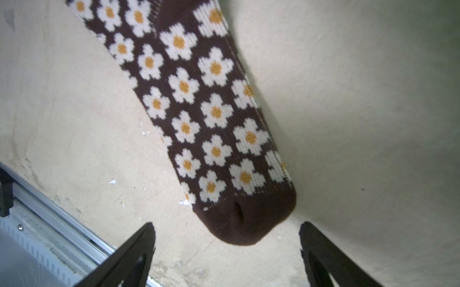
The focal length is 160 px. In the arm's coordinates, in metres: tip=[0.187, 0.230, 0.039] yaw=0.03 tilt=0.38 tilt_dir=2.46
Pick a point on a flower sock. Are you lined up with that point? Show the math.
Flower sock: at (168, 41)
Spot straight below the gripper: (235, 214)
Offset right in the image ≈ -0.047 m
Offset up in the image ≈ 0.107 m
Image right, in the arm's axes = (cos(yaw), sin(yaw)) = (cos(0.03), sin(0.03)) = (1.000, 0.030)
Image up, in the arm's axes = (-sin(yaw), cos(yaw)) = (-0.030, 1.000)
Move = offset right × image right + offset up × image up = -0.047 × (1.000, 0.030) + 0.107 × (-0.030, 1.000) = (-0.050, 0.106) m
Target = tip + move = (0.187, 0.230) + (-0.050, 0.106) = (0.137, 0.336) m
Distance to move = √((-0.050)² + 0.106²) = 0.117 m
Lined up (within 0.02 m)? 0.117 ≥ 0.02, so no
